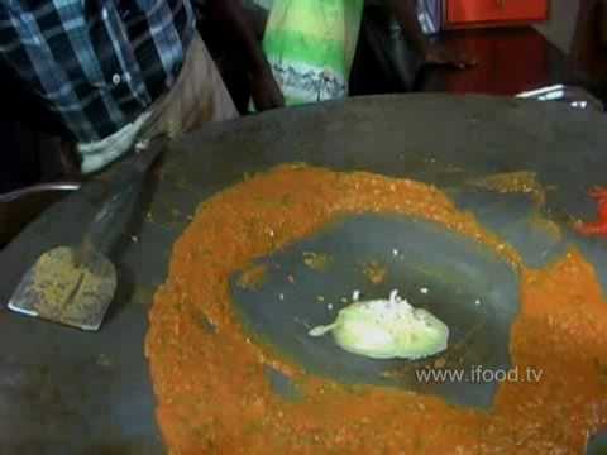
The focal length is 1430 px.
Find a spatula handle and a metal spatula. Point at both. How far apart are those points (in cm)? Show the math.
Spatula handle: pixel (120, 201), depth ≈ 158.5 cm
Metal spatula: pixel (85, 262), depth ≈ 146.4 cm
Offset in the image plane ≈ 6.8 cm
Depth offset = 158.5 - 146.4 = 12.1 cm
Total distance = √(offset in the image plane² + depth offset²) = √(6.8² + 12.1²) = 13.9 cm
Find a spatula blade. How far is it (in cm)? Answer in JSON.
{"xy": [70, 287], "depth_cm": 144.3}
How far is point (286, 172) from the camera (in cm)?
170.1
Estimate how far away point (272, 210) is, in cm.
165.7
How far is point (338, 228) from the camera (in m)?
1.669
